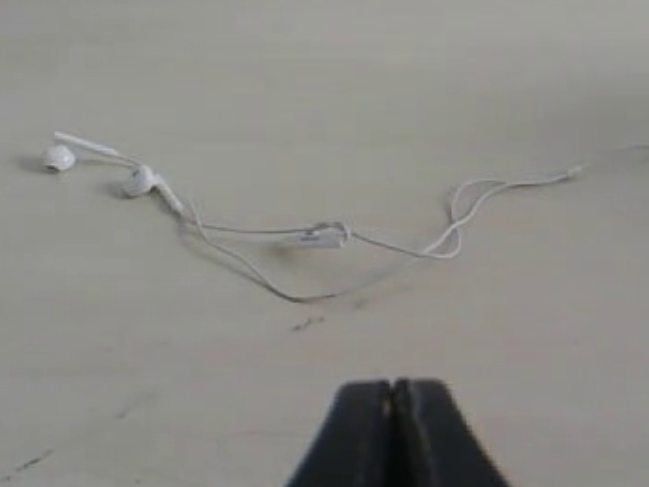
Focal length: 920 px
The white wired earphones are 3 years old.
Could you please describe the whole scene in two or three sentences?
A pair of white wired earphones lies loosely stretched out on a pale, beige-grey surface that has a few dark marks. The cable has a small white inline piece near its middle and loops over itself towards the right. The dark tips of a gripper are visible at the bottom of the view.
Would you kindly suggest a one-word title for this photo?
Earphones
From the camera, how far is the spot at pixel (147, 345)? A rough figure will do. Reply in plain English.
Around 15 in.
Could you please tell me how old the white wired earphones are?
3 years old
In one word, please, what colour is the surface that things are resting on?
Beige
